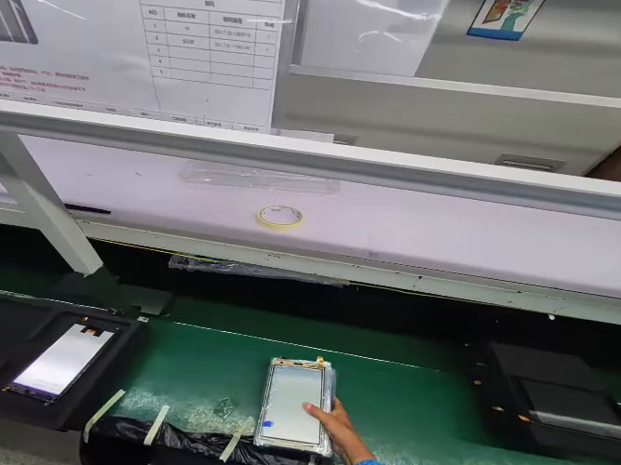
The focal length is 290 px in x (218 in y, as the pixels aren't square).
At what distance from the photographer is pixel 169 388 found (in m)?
0.626

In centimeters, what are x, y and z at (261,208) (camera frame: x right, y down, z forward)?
(-10.2, -6.3, 58.7)

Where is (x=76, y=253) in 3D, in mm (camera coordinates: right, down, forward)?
(-443, 50, 489)

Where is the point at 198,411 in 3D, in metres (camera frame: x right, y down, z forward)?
(-0.260, 0.554, 0.586)

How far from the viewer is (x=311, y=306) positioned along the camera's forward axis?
3.422 feet

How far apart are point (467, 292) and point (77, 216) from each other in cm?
68.9

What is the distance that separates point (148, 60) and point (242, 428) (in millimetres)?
846

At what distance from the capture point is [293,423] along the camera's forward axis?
524mm

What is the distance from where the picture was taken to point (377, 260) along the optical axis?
0.504 m

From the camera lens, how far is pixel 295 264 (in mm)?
490

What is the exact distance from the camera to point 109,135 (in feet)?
0.892

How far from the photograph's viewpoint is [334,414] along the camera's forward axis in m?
0.550

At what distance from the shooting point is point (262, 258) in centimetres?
48.5

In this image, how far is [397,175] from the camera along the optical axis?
10.91 inches
